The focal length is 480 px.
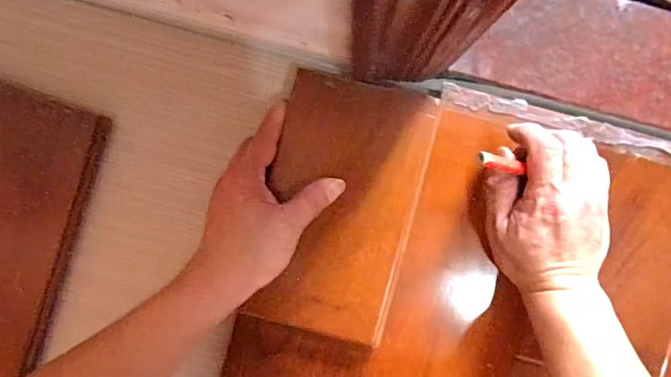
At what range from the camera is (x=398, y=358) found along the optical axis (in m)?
0.43

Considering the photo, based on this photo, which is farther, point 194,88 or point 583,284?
point 194,88

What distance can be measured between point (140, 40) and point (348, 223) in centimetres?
25.9

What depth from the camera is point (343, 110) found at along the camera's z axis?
0.41 m

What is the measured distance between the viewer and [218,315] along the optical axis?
1.156 ft

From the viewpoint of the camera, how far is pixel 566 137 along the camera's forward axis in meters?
0.37

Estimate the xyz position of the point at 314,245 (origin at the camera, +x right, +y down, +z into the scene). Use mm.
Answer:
(-18, 48, 409)

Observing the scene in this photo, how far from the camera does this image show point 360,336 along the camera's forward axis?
40.9 centimetres

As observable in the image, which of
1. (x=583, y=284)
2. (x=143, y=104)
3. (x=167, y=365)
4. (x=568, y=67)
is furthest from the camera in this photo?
(x=143, y=104)

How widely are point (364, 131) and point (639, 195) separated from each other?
0.792ft

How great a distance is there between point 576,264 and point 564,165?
0.08 m

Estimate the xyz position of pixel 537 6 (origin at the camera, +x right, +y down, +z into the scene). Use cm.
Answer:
(16.8, -15.2, 40.0)

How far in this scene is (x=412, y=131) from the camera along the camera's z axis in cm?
40.3

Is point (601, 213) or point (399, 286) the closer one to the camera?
point (601, 213)

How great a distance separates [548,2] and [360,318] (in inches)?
12.09

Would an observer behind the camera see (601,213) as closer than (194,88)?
Yes

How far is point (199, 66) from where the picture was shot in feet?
1.48

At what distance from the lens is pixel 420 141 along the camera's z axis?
40.2 cm

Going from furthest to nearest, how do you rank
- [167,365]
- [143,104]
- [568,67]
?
[143,104] > [568,67] > [167,365]

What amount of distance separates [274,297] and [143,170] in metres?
0.18

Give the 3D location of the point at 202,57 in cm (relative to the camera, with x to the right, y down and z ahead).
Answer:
(-12.4, -12.2, 44.9)

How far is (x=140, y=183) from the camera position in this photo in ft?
1.52

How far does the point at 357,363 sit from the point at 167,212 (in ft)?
0.76
